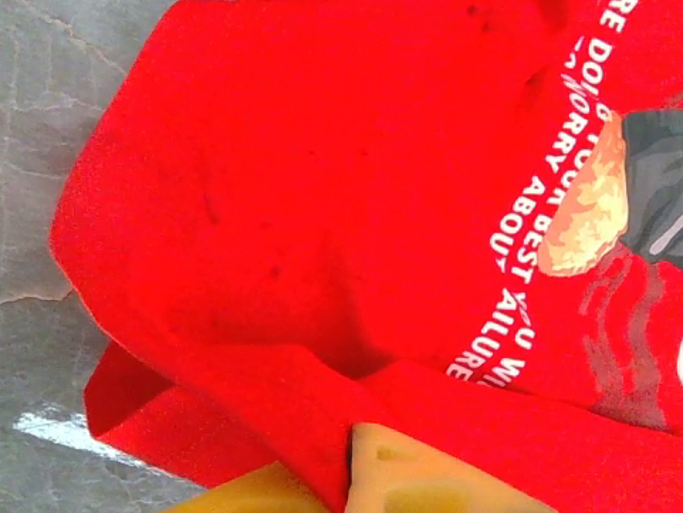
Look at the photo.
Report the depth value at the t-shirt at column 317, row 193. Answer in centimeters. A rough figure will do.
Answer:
16 centimeters
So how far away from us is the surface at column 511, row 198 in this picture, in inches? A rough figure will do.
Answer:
7 inches
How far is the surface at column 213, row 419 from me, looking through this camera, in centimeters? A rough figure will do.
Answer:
14 centimeters
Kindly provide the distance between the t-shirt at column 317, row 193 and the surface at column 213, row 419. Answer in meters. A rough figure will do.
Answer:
0.07 meters
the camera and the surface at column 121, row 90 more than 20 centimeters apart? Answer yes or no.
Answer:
no
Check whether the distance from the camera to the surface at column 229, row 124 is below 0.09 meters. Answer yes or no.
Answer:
no
